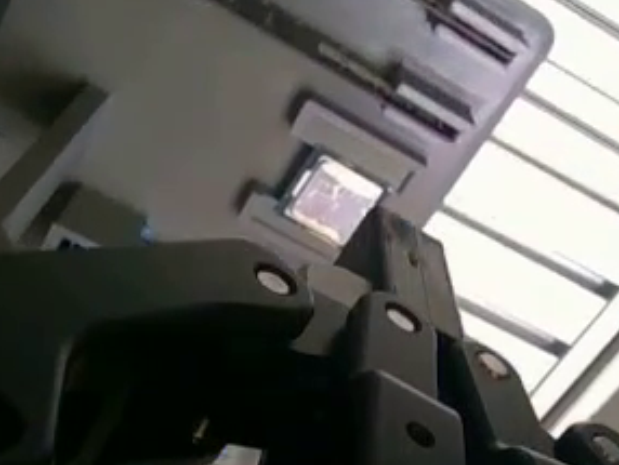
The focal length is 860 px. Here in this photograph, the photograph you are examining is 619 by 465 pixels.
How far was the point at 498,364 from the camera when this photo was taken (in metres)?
0.12

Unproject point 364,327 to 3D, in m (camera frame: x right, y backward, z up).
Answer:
(0.007, -0.111, -0.012)

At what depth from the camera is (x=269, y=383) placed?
0.354 ft

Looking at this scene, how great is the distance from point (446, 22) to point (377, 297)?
0.24 meters

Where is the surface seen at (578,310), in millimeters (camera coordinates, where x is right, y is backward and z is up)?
(130, -404, -38)

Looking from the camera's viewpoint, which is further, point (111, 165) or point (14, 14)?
point (111, 165)

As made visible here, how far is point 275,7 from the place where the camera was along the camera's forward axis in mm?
337

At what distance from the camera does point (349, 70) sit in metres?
0.34

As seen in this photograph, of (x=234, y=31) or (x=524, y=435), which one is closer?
(x=524, y=435)

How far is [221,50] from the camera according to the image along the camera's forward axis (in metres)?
0.35

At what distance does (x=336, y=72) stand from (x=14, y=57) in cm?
12.9

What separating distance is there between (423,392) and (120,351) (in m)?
0.04

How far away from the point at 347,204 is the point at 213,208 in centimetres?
6.1

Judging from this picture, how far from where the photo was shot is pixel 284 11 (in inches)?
13.29

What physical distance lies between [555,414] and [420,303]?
332 millimetres

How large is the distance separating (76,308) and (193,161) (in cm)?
28.5

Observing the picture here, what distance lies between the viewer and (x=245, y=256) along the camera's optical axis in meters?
0.11

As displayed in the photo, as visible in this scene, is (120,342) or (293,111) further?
(293,111)

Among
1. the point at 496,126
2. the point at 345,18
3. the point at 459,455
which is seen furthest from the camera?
the point at 496,126

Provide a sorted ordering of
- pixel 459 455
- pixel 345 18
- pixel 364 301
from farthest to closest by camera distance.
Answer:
pixel 345 18 → pixel 364 301 → pixel 459 455

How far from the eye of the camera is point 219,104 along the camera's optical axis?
14.09 inches

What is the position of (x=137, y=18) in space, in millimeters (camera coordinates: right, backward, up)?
(-66, -343, 83)

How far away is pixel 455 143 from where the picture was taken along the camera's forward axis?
1.172 ft
